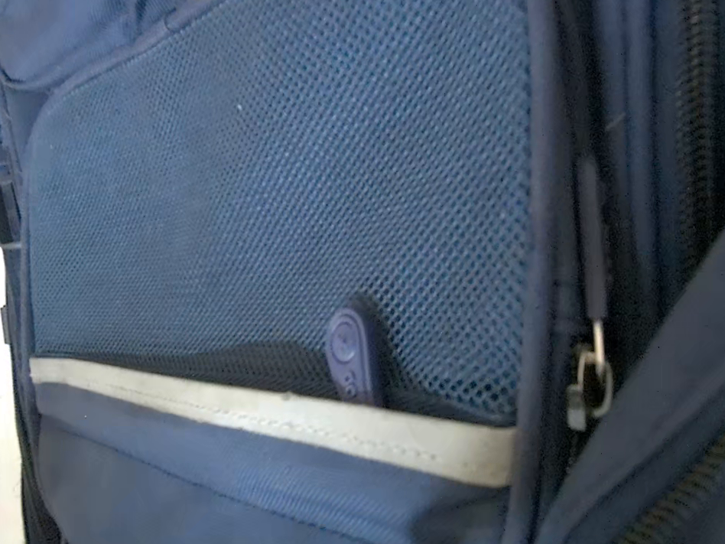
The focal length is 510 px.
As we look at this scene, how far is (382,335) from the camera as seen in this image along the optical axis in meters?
0.101

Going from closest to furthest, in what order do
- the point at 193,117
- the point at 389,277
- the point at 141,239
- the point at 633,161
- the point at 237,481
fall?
the point at 633,161
the point at 389,277
the point at 237,481
the point at 193,117
the point at 141,239

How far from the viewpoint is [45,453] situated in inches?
8.60

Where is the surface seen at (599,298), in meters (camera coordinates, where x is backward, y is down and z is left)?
(-0.083, 0.004, -0.041)

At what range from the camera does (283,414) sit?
11.5cm

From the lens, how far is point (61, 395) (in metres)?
0.203

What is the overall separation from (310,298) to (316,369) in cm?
1.4

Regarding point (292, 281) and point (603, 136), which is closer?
point (603, 136)

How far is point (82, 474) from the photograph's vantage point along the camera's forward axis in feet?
0.631

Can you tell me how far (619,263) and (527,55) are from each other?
0.036 m

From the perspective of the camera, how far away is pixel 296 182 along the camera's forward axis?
0.394 feet

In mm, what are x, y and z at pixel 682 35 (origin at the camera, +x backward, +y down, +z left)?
(-75, -35, -50)

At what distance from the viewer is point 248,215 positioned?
0.132 metres

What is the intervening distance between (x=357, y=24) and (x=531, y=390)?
0.242ft

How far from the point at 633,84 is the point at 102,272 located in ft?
0.559

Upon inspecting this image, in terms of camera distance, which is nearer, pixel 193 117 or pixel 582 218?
pixel 582 218

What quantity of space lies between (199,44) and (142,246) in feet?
0.190

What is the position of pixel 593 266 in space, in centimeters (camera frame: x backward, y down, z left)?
(-8.3, -0.1, -4.0)

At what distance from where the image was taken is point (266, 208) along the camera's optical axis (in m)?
0.127

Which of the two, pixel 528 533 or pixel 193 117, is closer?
pixel 528 533

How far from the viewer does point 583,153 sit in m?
0.083

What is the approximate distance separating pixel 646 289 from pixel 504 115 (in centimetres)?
3.8

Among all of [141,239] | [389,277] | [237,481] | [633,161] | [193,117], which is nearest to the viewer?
[633,161]
